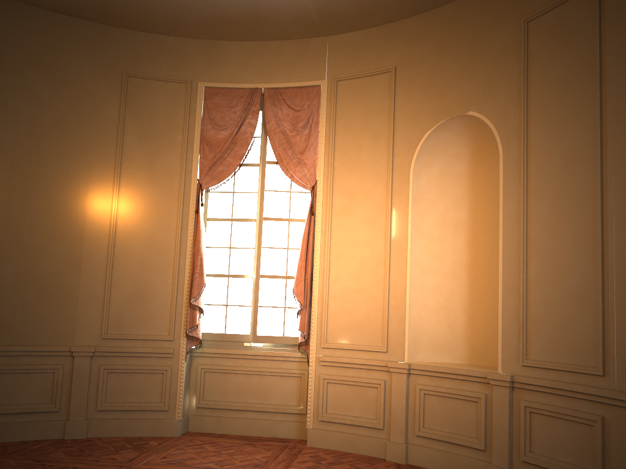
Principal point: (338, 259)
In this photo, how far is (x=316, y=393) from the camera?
539 centimetres

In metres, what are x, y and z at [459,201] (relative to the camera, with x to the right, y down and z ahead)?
(1.18, -0.57, 5.27)

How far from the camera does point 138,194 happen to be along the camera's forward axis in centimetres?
569

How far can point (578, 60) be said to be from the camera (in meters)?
3.98

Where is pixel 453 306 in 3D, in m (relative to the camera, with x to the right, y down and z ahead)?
(1.11, 0.45, 5.18)

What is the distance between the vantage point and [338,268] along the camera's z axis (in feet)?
17.9

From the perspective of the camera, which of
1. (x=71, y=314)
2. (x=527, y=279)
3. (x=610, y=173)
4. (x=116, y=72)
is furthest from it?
(x=116, y=72)

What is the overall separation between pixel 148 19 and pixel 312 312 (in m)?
3.47

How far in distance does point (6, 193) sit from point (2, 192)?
0.04 meters

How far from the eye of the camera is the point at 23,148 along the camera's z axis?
5300 millimetres

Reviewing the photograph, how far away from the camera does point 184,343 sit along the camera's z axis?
18.4ft

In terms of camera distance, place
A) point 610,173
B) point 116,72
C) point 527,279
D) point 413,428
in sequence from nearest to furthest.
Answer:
point 610,173
point 527,279
point 413,428
point 116,72

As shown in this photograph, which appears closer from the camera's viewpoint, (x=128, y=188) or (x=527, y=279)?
(x=527, y=279)

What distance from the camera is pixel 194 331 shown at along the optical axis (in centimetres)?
564

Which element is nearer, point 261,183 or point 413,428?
point 413,428

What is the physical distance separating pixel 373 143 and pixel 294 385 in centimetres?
263

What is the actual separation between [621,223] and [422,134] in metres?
2.13

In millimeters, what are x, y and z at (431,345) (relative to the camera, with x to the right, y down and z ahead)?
(884, 821, 5141)

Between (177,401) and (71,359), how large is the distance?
1112mm

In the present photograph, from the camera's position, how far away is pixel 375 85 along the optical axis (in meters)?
5.49

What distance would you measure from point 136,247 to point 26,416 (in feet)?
6.23

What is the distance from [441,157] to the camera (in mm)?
5282

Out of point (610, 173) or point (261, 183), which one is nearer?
point (610, 173)
